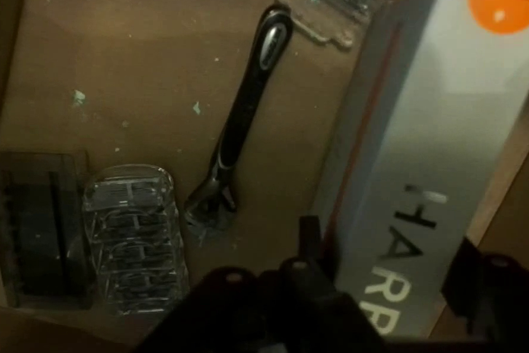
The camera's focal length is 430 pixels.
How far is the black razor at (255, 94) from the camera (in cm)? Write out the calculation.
Physical span ≈ 12.6 cm
Opposite edges: (199, 235), (290, 10)
Span in the image = √((290 - 199)² + (235 - 10)²) = 243 px
Depth = focal length · physical span / span in the image = 430 · 12.6 / 243 = 22.3 cm
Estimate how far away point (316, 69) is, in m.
0.228
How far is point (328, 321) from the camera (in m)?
0.093
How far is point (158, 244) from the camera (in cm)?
24.6
